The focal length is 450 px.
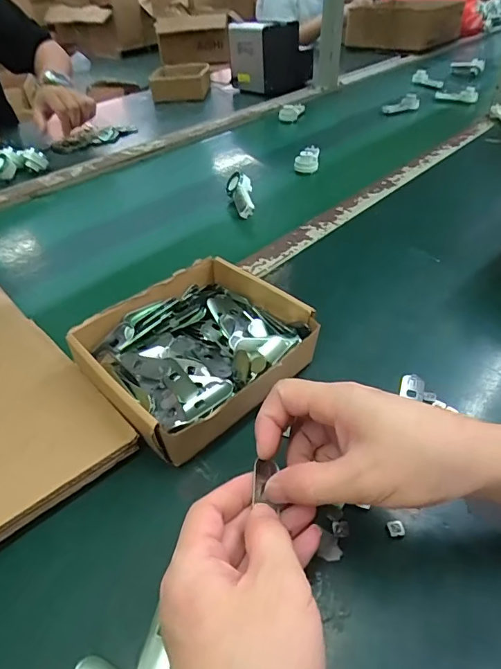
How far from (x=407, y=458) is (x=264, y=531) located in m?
0.080

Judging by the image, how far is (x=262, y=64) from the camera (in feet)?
3.420

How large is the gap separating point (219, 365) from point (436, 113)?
36.71 inches

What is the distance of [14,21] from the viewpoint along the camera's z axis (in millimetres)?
914

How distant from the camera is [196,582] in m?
0.192

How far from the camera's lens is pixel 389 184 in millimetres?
694

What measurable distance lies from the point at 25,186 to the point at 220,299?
466 mm

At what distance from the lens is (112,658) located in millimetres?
248

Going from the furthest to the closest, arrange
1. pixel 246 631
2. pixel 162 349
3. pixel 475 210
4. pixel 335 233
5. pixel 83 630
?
1. pixel 475 210
2. pixel 335 233
3. pixel 162 349
4. pixel 83 630
5. pixel 246 631

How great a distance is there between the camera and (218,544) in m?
0.217

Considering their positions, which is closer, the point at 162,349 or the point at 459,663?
the point at 459,663

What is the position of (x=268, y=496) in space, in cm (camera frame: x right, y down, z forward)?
(1.0, 9.3, 26.0)

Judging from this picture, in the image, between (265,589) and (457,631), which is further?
(457,631)

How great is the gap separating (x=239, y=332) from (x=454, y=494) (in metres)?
0.220

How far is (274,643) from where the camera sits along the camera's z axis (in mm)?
170

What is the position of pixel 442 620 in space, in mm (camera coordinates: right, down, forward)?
(111, 166, 263)

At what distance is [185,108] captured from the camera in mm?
1027

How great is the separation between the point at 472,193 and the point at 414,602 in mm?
771

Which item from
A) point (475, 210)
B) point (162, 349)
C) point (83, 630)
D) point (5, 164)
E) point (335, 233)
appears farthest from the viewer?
point (475, 210)

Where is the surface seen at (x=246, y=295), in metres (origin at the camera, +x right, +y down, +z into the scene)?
(-0.004, -0.038, 0.435)

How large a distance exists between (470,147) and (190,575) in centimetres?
87.7

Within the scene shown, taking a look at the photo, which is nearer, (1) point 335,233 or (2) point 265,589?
(2) point 265,589

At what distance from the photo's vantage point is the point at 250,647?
0.168 m
